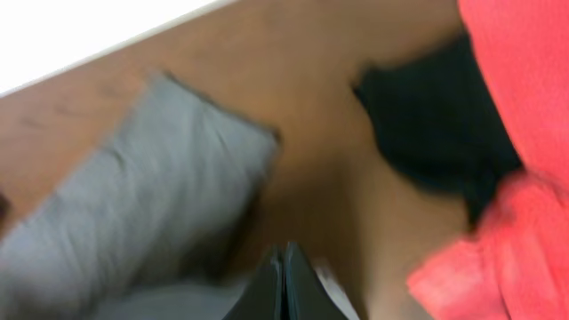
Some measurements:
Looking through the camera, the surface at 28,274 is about 46 cm away.
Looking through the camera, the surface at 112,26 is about 52 cm away.
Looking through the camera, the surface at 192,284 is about 37 cm away.
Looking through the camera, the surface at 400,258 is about 32 cm away.
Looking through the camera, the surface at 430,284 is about 30 cm away.
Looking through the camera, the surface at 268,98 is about 44 cm away.
